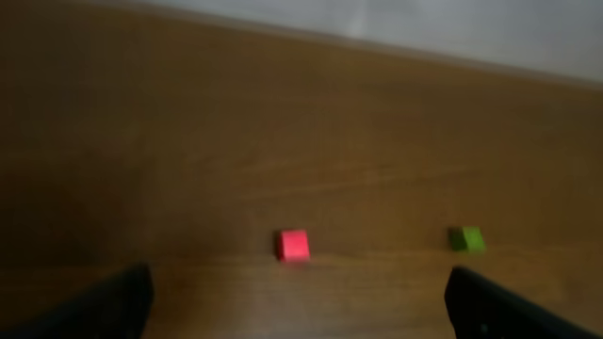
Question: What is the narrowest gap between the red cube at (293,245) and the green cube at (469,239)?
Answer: 0.20 metres

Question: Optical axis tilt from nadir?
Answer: 33 deg

